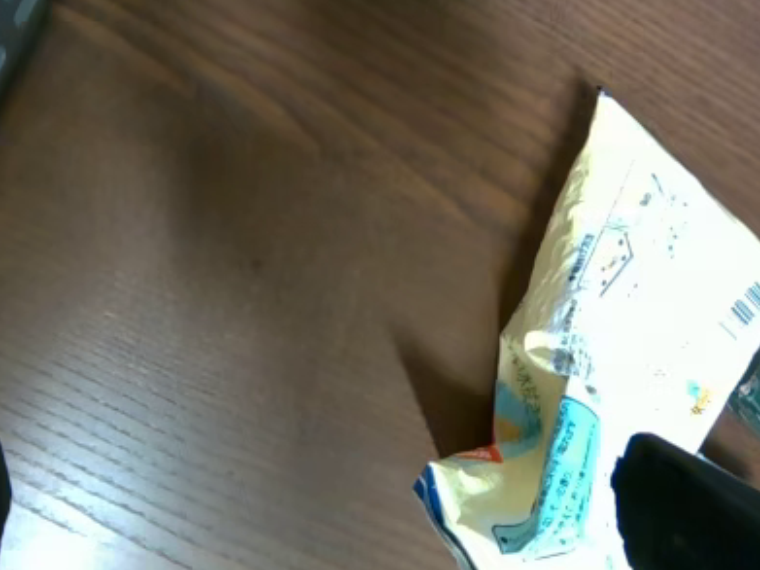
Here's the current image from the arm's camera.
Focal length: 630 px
Prompt: If you ran np.flipud on the photo, which side would the yellow-white pouch appear on, left or right?
Response: right

Prompt: If the gripper must move away from the yellow-white pouch, should it shift right or left in this view?
Response: left

